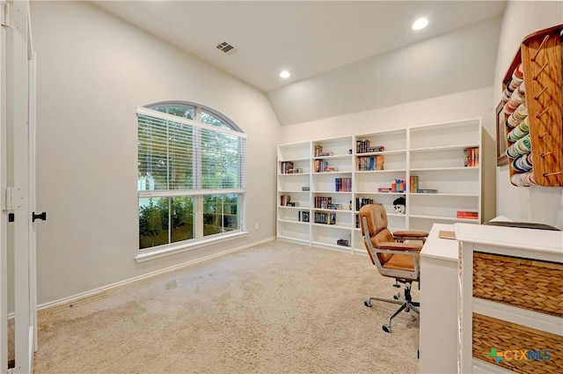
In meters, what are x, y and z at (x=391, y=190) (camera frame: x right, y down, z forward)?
(1.73, 0.06, 3.68)

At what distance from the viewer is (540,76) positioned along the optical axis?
106cm

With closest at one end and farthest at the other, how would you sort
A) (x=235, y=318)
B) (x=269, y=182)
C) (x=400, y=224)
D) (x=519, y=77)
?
(x=519, y=77) → (x=235, y=318) → (x=400, y=224) → (x=269, y=182)

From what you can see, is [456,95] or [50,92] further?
[456,95]

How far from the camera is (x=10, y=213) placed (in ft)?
3.96

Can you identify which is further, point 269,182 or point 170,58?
point 269,182

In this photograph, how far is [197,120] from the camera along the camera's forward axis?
140 inches

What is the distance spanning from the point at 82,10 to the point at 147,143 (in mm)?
1418

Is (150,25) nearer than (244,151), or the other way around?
(150,25)

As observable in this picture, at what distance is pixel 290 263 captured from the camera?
3.39 meters

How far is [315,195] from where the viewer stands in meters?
4.52

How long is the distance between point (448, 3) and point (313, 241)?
3.71 metres

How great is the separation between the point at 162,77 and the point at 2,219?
2.57m

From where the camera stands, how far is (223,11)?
8.16ft

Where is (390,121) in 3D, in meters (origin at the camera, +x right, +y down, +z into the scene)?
(1.77, -1.08, 3.80)

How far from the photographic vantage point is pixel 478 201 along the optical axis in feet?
10.1

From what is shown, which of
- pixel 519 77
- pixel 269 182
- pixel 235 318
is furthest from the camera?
pixel 269 182

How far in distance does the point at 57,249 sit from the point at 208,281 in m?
1.47

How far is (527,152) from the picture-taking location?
1.34 m

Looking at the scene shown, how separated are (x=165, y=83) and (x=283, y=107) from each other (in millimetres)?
2242

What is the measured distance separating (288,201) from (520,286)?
13.5 ft

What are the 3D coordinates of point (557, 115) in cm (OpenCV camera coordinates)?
(121, -31, 103)

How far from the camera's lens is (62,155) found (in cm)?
225
